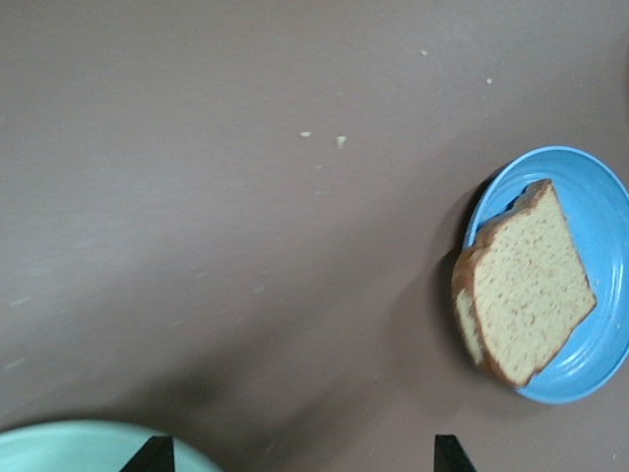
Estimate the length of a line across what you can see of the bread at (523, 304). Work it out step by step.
Actual size ≈ 11.2 cm
Edge pixels: (492, 220), (546, 364)
Size in the image = √((546 - 492)² + (364 - 220)²) = 154 px
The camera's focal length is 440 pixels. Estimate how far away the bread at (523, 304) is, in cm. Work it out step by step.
Distance = focal length · actual size / size in the image = 440 · 11.2 / 154 = 32.0 cm
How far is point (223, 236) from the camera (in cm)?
26.7
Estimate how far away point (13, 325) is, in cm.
22.5
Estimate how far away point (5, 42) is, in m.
0.224
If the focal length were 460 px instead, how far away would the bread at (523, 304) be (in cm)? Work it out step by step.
Distance = focal length · actual size / size in the image = 460 · 11.2 / 154 = 33.5 cm
